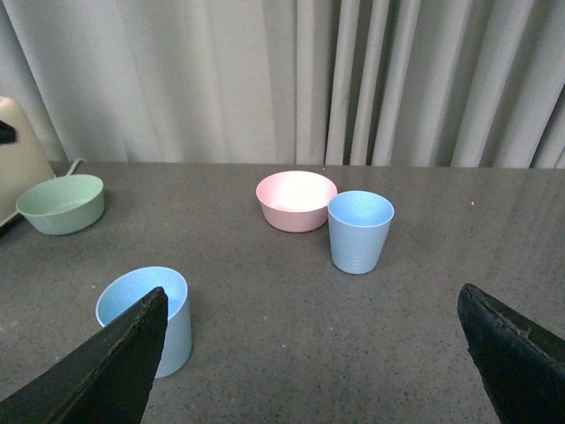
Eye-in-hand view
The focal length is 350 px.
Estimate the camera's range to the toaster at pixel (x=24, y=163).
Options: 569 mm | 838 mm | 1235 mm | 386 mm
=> 569 mm
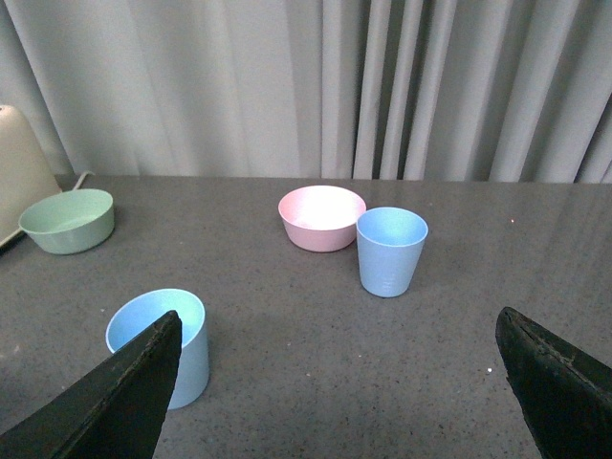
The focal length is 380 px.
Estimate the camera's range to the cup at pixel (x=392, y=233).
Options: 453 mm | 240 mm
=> 453 mm
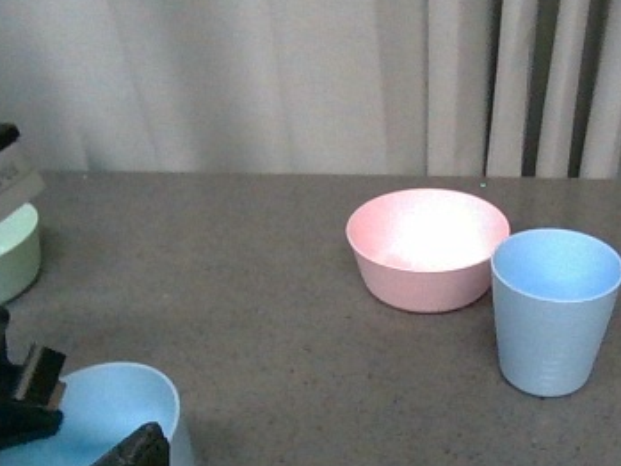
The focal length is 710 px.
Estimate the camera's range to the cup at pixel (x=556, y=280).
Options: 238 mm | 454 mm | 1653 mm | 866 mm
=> 454 mm
